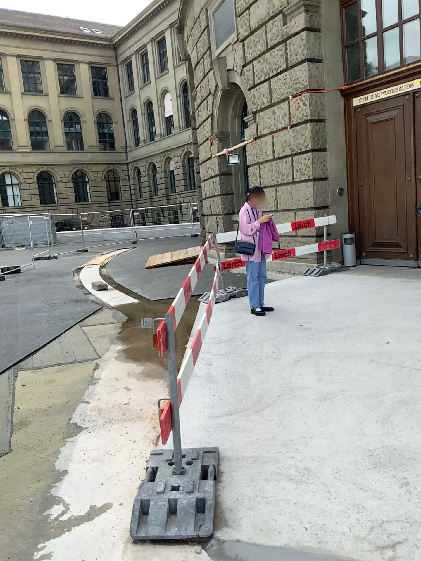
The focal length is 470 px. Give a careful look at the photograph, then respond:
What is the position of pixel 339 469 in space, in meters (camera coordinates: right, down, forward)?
(0.72, 1.06, 2.61)

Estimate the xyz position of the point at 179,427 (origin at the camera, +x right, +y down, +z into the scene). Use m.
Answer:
(-0.21, 0.99, 3.11)

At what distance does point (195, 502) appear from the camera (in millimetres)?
2287

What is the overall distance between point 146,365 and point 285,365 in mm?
1509

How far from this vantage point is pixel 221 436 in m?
3.08

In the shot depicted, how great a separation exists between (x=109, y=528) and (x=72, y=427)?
4.28 feet

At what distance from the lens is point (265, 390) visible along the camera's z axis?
372 centimetres

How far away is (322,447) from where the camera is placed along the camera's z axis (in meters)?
2.84

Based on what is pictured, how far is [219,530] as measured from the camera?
222 cm

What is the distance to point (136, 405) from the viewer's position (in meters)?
3.87

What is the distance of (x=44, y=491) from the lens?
107 inches

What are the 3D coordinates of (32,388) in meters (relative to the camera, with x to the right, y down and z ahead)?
(-1.78, 1.09, 4.64)

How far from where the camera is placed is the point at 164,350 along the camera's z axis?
2449 mm

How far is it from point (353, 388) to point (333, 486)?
1260 mm

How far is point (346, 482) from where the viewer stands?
8.18ft
